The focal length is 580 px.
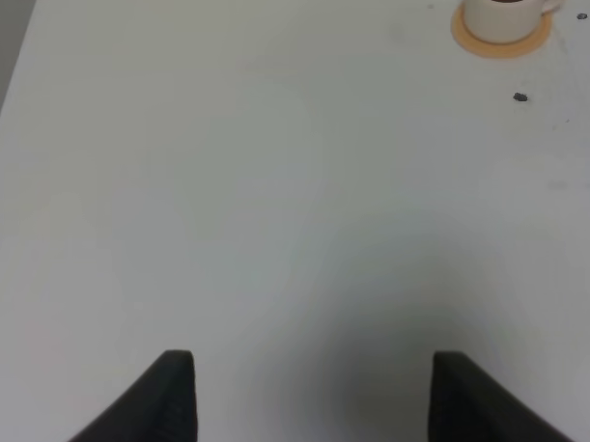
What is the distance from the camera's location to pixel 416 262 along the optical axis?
0.34m

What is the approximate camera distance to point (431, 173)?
371 mm

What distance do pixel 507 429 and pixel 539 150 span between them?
308 mm

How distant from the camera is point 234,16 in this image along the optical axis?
478 mm

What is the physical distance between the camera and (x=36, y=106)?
472mm

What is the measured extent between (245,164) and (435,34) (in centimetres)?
16.8

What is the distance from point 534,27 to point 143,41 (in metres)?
0.30

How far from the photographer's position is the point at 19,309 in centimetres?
38.4

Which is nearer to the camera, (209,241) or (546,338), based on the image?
(546,338)

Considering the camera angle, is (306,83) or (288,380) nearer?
(288,380)

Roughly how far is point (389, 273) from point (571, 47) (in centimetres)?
20.5

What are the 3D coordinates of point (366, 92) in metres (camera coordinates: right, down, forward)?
(0.050, -0.091, 0.412)

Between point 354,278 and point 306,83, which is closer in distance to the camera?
point 354,278

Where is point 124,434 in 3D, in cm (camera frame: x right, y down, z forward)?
(-2.6, 3.2, 8.9)

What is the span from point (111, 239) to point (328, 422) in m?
0.19

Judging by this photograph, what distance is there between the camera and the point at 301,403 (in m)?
0.32

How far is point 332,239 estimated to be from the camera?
1.188ft

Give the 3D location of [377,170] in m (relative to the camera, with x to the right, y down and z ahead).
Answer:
(0.053, -0.033, 0.380)

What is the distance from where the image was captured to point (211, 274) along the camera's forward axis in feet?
1.21

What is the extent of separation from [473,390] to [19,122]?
0.45 m

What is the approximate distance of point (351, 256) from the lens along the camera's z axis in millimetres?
354
